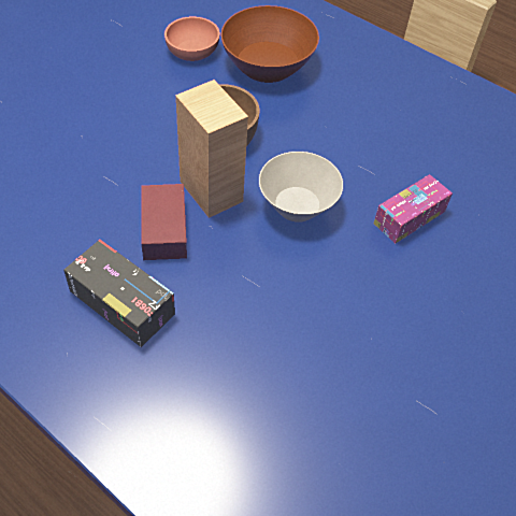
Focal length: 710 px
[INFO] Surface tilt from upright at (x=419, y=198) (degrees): 90
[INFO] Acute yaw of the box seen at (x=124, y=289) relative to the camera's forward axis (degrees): 56
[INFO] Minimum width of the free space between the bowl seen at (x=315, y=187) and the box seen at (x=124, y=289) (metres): 0.170
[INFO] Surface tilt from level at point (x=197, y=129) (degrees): 89
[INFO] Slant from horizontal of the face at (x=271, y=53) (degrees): 0
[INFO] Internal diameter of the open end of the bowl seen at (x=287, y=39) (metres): 0.138
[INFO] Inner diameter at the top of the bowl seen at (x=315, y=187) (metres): 0.101
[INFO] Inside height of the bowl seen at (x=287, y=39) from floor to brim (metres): 0.046
